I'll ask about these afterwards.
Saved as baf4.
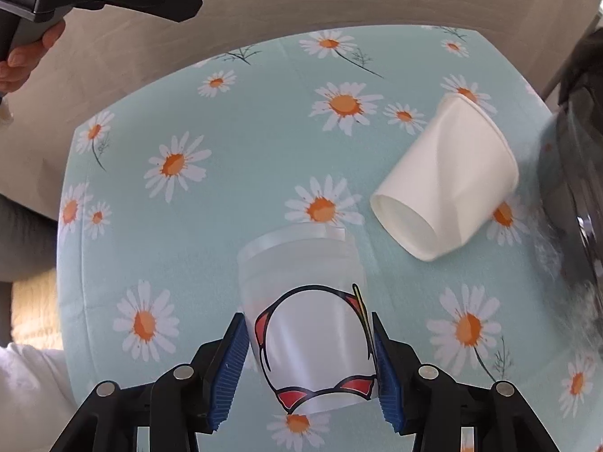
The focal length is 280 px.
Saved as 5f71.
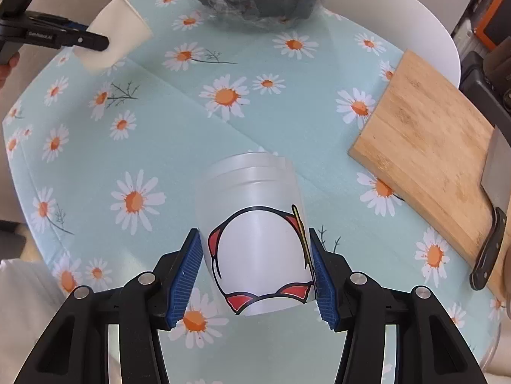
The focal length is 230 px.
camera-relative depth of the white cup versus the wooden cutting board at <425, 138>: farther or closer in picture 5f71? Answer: closer
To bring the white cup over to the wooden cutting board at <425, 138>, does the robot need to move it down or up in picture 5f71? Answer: up
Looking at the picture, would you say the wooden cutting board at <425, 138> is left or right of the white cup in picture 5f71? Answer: right
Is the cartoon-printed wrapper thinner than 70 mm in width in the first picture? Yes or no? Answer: yes
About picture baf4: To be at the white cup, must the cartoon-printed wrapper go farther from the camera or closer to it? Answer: farther
